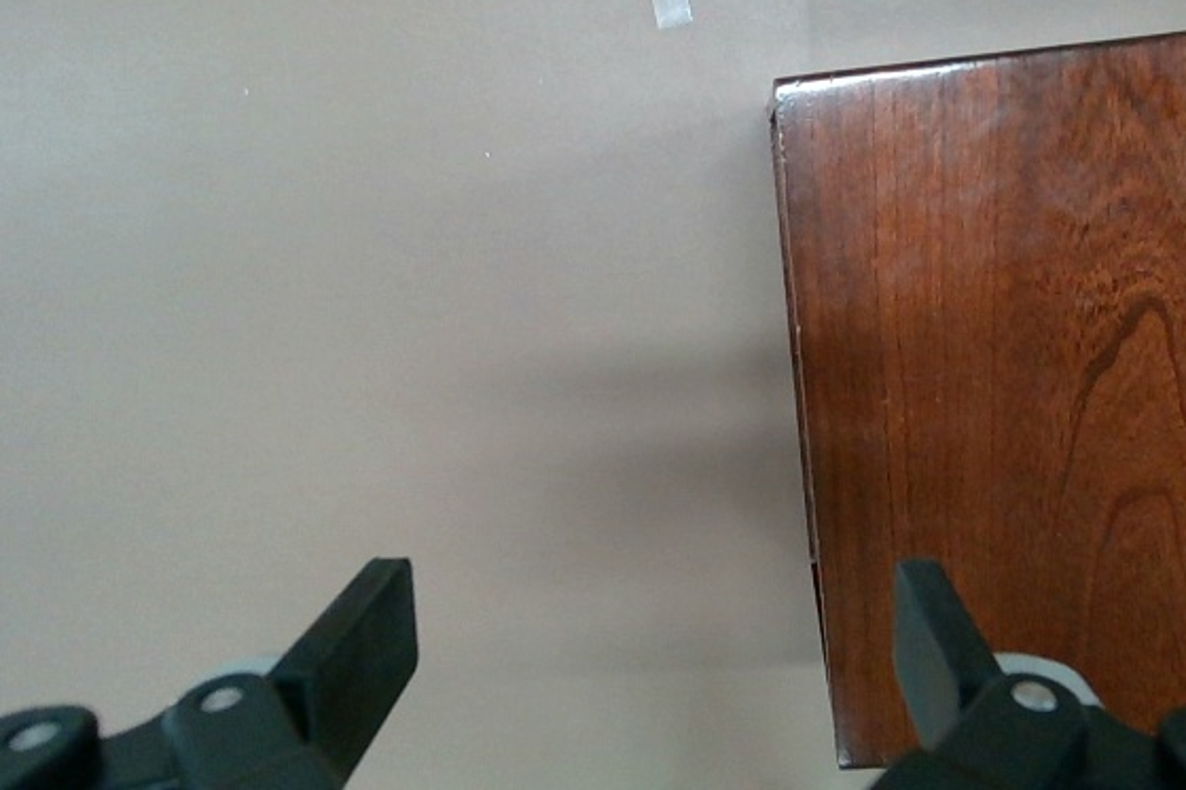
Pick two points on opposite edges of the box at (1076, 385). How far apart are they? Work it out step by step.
Actual span ~ 29.7 cm
Opposite edges: (1061, 49), (1089, 675)
Span in pixels = sqrt((1089 - 1061)**2 + (675 - 49)**2) = 627 px
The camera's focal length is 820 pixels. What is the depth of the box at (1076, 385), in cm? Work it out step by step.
Distance from the camera = focal length * actual span / span in pixels = 820 * 29.7 / 627 = 38.8 cm
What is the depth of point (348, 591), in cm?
13.8
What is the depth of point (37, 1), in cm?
59.4
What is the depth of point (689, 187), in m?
0.581
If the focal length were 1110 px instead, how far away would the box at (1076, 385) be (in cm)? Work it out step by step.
Distance from the camera = focal length * actual span / span in pixels = 1110 * 29.7 / 627 = 52.6 cm
